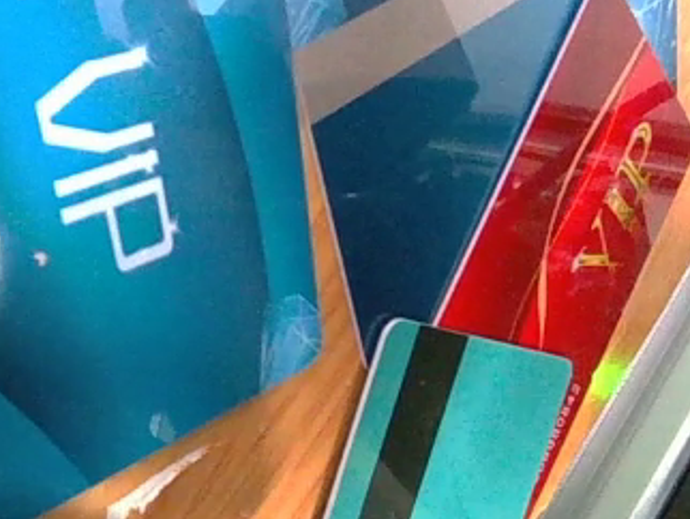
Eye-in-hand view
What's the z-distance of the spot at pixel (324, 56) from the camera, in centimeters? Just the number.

9.6

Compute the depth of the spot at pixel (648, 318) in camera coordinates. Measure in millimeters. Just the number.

175

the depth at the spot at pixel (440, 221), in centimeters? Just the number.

11.8

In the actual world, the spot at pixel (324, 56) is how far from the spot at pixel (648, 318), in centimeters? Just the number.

10.7

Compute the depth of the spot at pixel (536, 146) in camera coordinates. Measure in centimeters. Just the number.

13.1

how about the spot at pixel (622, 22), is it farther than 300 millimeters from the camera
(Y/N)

N

